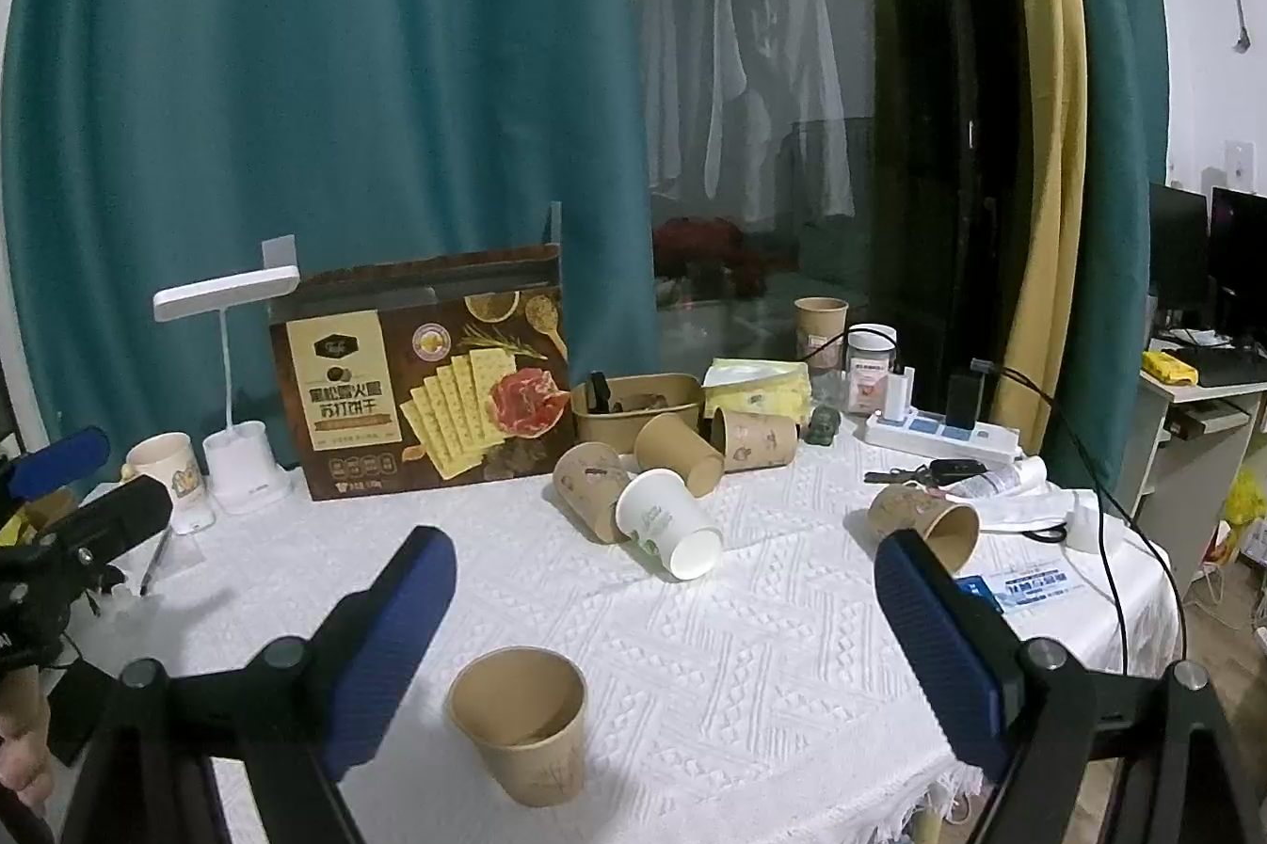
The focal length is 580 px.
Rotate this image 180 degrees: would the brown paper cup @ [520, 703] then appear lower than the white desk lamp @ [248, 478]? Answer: no
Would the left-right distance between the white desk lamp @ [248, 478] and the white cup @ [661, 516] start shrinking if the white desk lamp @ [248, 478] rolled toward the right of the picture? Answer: yes
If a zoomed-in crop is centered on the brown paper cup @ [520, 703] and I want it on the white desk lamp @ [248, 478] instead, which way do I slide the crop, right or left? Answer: left
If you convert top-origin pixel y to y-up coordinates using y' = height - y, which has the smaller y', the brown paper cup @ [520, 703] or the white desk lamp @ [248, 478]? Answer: the brown paper cup
